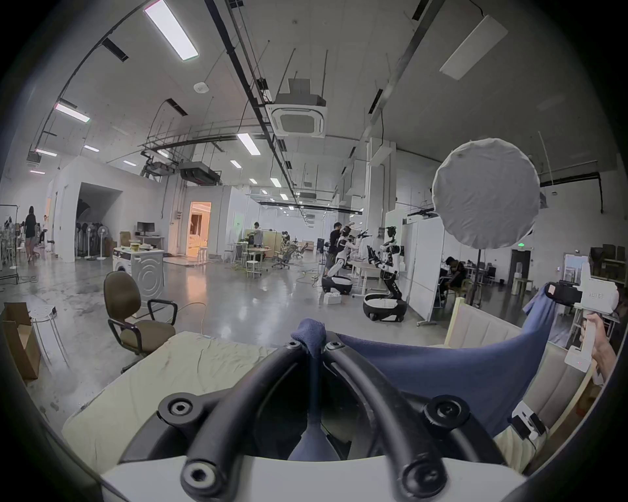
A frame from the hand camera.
[request] Could you figure out which of the surface at 278,327 and the surface at 267,130 is farther away?
[reply] It's the surface at 267,130.
[request] Where along the depth axis is the surface at 475,237, counting from the camera, in meters?
[reply] Roughly 1.05 meters.
[request] distance from camera to the surface at 355,137, in meters?
[reply] About 5.94 meters.
[request] Please tell me the depth of the surface at 181,351 as seen from the camera. Use meters.
[reply] Depth: 0.80 meters.
[request] What is the range offset of the surface at 287,148 behind the surface at 296,276, in meters?
[reply] Just about 1.44 meters.
